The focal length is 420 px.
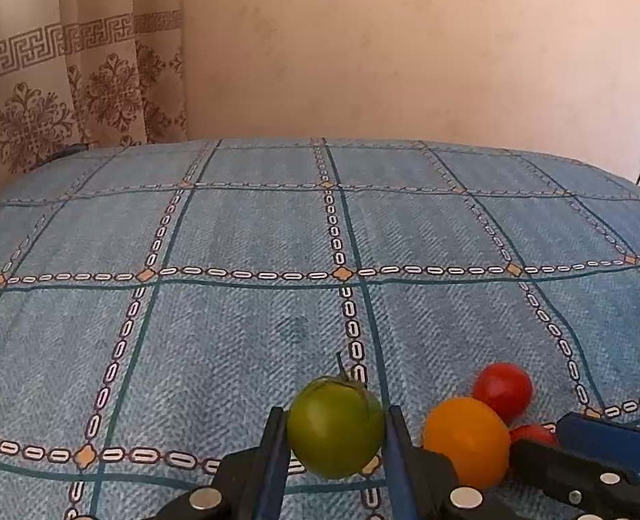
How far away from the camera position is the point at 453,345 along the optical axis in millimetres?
219

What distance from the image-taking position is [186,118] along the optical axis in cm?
107.1

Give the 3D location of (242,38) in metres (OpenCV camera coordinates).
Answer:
(-0.203, -0.584, 0.967)

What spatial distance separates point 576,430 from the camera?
14.6 centimetres

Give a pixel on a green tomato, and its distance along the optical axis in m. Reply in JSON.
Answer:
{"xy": [335, 436], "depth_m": 0.101}

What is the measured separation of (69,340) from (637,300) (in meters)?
0.389

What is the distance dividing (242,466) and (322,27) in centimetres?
109.0

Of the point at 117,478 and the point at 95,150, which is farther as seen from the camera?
the point at 95,150

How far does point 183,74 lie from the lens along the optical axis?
1.003 metres

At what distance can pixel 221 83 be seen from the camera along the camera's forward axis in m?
1.032

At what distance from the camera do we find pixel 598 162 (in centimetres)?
114.5

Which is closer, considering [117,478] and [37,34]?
[117,478]

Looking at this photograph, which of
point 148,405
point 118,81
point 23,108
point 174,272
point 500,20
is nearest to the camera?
point 148,405

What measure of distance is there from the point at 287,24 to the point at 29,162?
2.407ft

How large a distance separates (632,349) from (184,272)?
0.297 metres

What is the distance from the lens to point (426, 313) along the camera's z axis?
239mm

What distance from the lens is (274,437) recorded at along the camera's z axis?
10.0 centimetres

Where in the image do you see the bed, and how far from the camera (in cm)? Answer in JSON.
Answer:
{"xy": [177, 340], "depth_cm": 20.9}

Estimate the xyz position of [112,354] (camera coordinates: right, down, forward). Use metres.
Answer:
(-0.110, 0.047, 0.197)
